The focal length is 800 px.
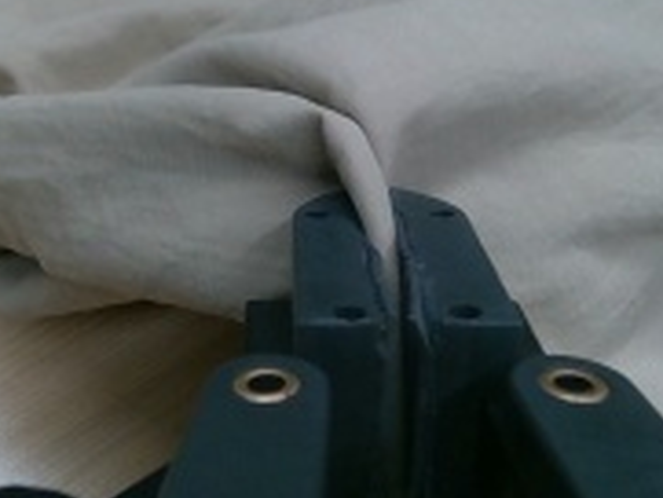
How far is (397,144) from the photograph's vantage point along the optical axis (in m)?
0.104

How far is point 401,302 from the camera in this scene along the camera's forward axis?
0.090 m

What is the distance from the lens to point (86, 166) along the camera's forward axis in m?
0.110

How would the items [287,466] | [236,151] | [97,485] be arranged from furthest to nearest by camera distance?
[97,485] > [236,151] > [287,466]

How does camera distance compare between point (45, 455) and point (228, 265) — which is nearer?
point (228, 265)

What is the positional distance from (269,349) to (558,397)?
2.9cm

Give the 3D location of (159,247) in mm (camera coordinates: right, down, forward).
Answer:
(-24, 0, 109)

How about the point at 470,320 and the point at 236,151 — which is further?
the point at 236,151

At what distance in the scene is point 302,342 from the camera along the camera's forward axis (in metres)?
0.078

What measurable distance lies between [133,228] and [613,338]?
69 millimetres

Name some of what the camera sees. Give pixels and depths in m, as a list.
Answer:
- cloth (349, 166): 0.095 m

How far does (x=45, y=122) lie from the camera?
11.2 cm

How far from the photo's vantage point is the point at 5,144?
117 millimetres

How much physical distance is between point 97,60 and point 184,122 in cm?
15.7

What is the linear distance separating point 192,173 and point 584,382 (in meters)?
0.057

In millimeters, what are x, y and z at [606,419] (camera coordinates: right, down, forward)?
(23, 14, 68)

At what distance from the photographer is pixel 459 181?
0.114 metres

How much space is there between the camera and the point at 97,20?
244 mm
